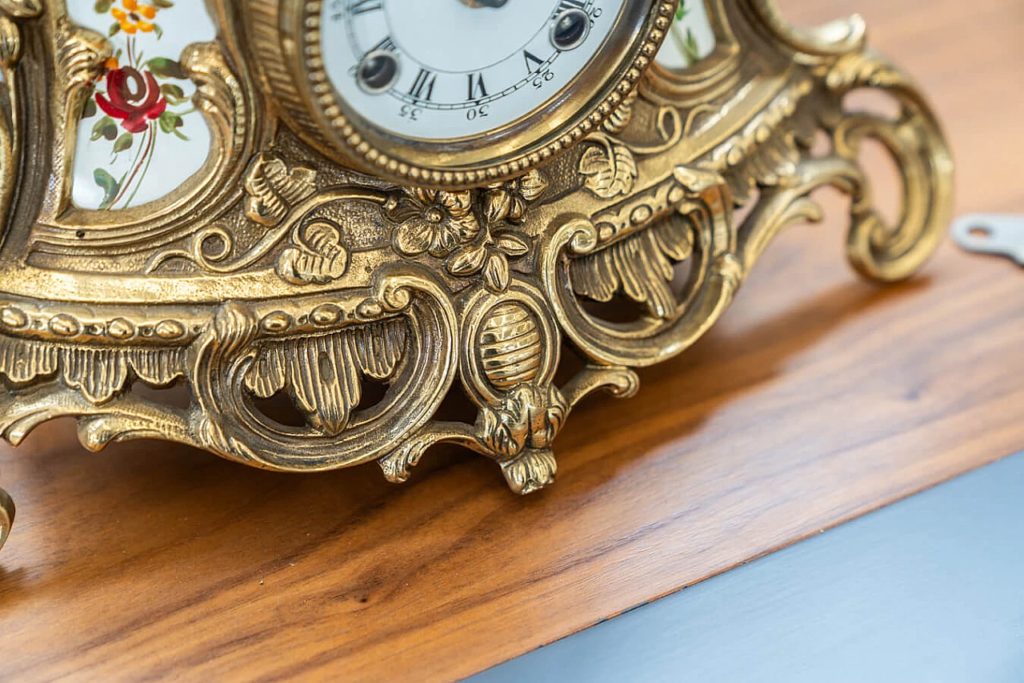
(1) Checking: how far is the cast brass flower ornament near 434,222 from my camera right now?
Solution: It's 0.501 meters away.
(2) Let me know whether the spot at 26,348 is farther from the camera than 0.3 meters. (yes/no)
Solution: Yes
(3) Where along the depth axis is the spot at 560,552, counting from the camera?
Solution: About 0.511 meters.
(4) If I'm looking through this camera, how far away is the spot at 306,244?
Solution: It's roughly 0.492 meters from the lens.
